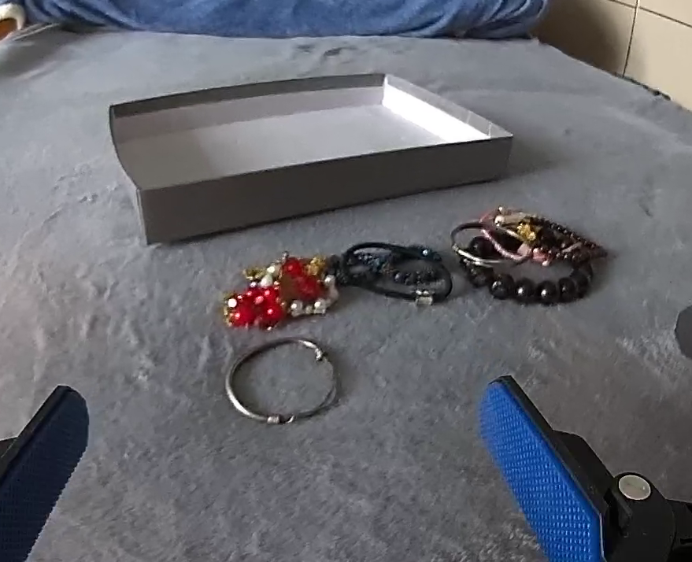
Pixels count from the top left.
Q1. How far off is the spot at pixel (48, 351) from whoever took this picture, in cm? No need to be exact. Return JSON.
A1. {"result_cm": 19}

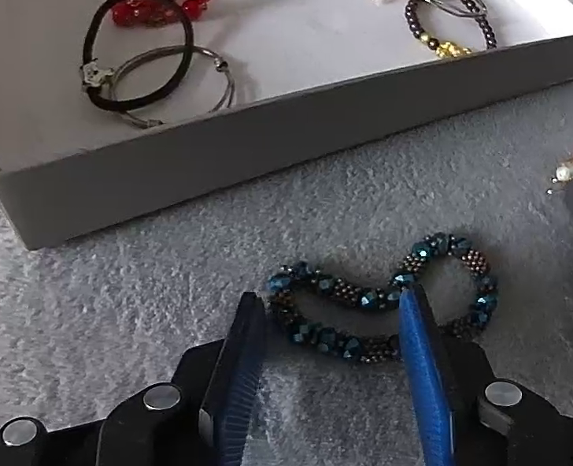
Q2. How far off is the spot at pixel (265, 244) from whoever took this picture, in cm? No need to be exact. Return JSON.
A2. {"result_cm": 14}

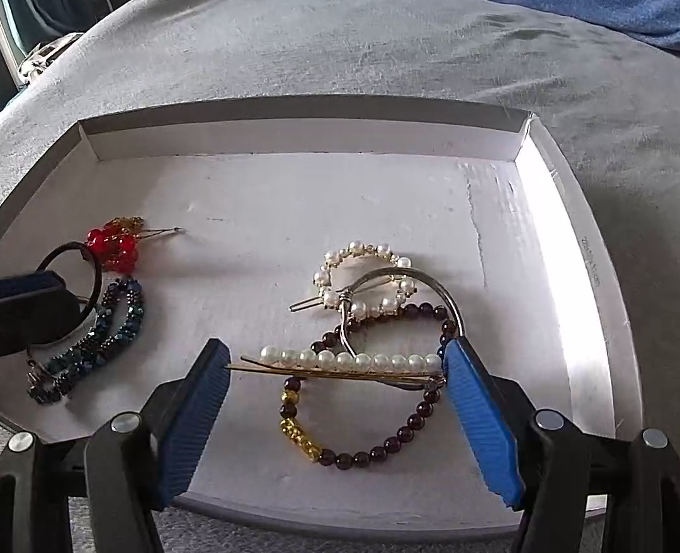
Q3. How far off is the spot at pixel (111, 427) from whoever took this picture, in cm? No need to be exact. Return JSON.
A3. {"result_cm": 7}

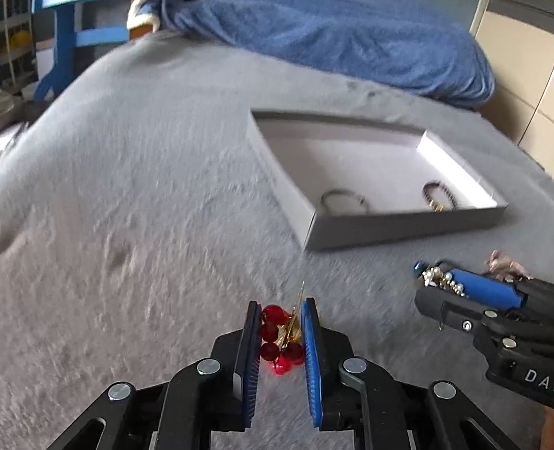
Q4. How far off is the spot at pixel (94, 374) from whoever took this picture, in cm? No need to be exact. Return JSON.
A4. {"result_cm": 12}

